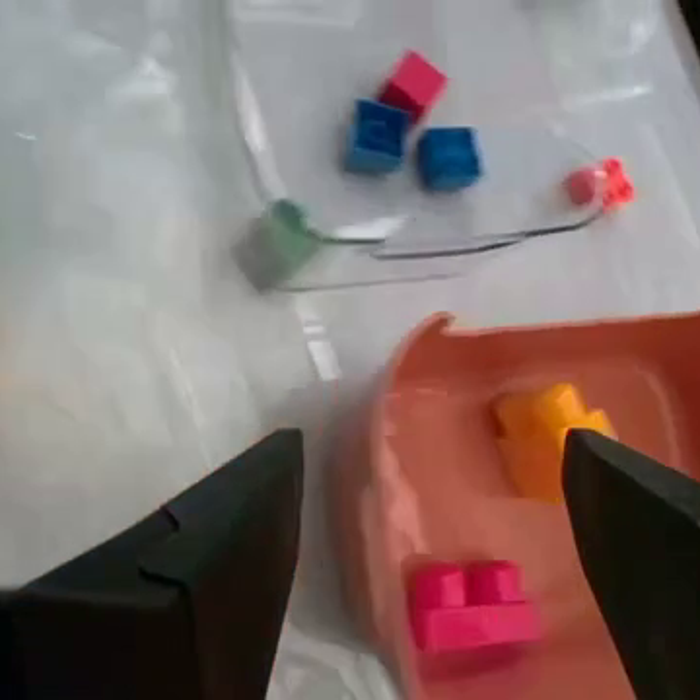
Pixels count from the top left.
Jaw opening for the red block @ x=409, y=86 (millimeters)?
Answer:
Something like 30 millimeters.
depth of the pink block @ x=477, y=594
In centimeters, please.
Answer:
The pink block @ x=477, y=594 sits about 34 centimeters away.
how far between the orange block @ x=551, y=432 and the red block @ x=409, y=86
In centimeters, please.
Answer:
approx 21 centimeters
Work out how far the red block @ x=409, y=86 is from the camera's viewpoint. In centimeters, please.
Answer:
About 36 centimeters from the camera.
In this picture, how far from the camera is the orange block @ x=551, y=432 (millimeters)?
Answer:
341 millimeters, roughly.
